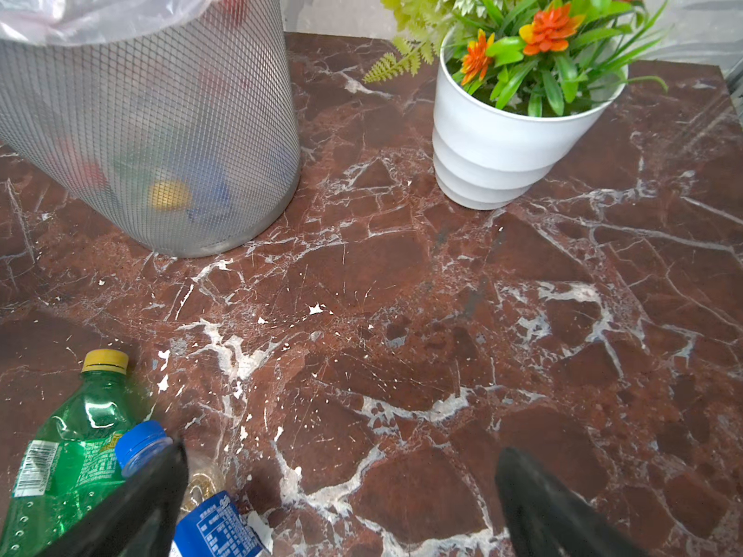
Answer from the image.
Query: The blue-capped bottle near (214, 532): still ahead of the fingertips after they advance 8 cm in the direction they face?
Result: no
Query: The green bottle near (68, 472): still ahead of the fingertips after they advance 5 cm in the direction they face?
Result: yes
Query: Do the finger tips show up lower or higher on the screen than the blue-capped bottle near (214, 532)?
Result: higher
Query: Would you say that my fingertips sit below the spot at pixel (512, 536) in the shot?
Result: no
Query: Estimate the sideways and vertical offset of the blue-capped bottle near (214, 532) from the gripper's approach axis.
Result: 6.8 cm to the left, then 11.2 cm down
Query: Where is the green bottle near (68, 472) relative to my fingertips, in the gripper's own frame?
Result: 18.2 cm to the left, then 11.9 cm down, then 7.6 cm forward
